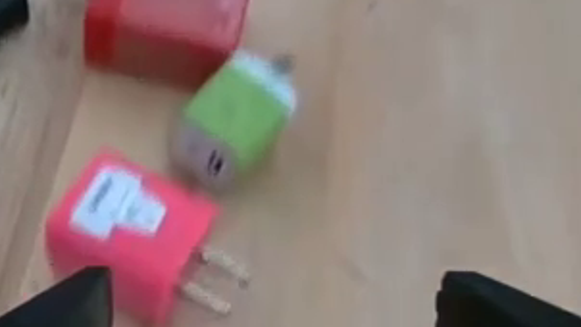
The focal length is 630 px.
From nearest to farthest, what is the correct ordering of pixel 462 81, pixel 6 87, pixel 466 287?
1. pixel 466 287
2. pixel 6 87
3. pixel 462 81

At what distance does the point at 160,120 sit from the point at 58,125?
0.04 metres

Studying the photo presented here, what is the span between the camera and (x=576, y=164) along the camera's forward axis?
26.0cm

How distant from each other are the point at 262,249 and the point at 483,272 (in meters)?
0.08

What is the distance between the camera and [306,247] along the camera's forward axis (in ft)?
0.68

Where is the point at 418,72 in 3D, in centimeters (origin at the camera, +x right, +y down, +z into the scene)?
(5.2, -3.8, 26.7)

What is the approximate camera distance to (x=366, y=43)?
269mm

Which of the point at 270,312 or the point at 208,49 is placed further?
the point at 208,49

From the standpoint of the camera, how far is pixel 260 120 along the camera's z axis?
19.9 cm

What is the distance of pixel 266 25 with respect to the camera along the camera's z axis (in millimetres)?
260

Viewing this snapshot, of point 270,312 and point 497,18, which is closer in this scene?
point 270,312

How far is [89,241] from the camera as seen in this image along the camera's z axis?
0.16m

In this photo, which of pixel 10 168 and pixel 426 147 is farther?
pixel 426 147

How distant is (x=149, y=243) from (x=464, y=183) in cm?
12.9

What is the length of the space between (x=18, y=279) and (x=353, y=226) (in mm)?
111

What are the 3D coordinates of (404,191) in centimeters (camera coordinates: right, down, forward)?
(4.0, 1.0, 23.1)

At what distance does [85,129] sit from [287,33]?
9.6cm

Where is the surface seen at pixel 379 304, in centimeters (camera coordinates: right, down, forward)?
(2.8, 4.6, 20.3)

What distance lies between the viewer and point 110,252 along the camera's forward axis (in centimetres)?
15.9

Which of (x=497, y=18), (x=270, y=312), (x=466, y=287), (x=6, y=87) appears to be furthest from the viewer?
(x=497, y=18)

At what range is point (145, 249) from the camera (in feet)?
0.53

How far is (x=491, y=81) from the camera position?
274 mm

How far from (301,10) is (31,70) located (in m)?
0.12
